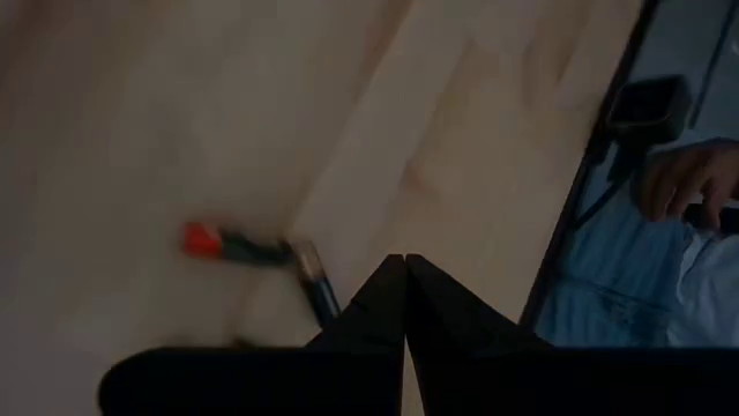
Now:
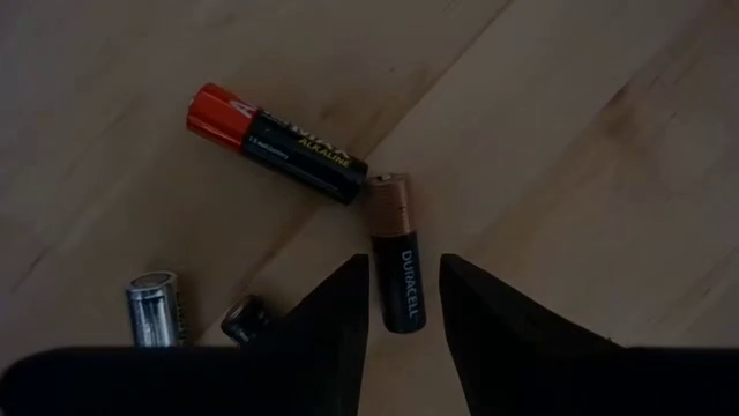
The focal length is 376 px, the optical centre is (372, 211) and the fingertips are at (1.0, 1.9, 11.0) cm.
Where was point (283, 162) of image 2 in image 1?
[245, 254]
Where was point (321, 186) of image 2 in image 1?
[267, 263]
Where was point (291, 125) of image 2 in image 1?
[244, 237]
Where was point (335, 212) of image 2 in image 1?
[276, 271]
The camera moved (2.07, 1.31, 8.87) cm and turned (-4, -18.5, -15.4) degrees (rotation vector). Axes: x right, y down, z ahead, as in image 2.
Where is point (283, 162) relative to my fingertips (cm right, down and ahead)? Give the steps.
In image 1: (245, 254)
Lens distortion: small
Without the rotation = (245, 254) rotated by (4, 18.5, 15.4) degrees = (367, 209)
Shift in x = 367 - 283 = 84 px
Pixels from centre = 367 - 372 = -5 px
Depth = (focal length * move right - pixels from centre * move ahead) / shift = (376 * 2.07 - (-5) * 8.87) / 84 = (778.32 - (-44.35)) / 84 = 822.67 / 84 = 9.8 cm
Right of the camera = (x - centre x) * depth / focal length = (283 - 372) * 9.8 / 376 = -2.3 cm
Down from the camera = (y - centre y) * depth / focal length = (162 - 211) * 9.8 / 376 = -1.3 cm
Offset = (right, down, depth) - fingertips = (-2.3, -1.3, 9.8) - (1.0, 1.9, 11.0) = (-3.3, -3.2, -1.2) cm
If I closed now, would that point be between the fingertips? no
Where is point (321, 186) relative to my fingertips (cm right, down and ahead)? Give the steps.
In image 1: (267, 263)
Lens distortion: small
Without the rotation = (267, 263) rotated by (4, 18.5, 15.4) degrees = (384, 223)
Shift in x = 384 - 321 = 63 px
Pixels from centre = 384 - 372 = 12 px
Depth = (focal length * move right - pixels from centre * move ahead) / shift = (376 * 2.07 - 12 * 8.87) / 63 = (778.32 - 106.44) / 63 = 671.88 / 63 = 10.7 cm
Right of the camera = (x - centre x) * depth / focal length = (321 - 372) * 10.7 / 376 = -1.5 cm
Down from the camera = (y - centre y) * depth / focal length = (186 - 211) * 10.7 / 376 = -0.7 cm
Offset = (right, down, depth) - fingertips = (-1.5, -0.7, 10.7) - (1.0, 1.9, 11.0) = (-2.5, -2.6, -0.3) cm
If I closed now, would that point be between the fingertips? no
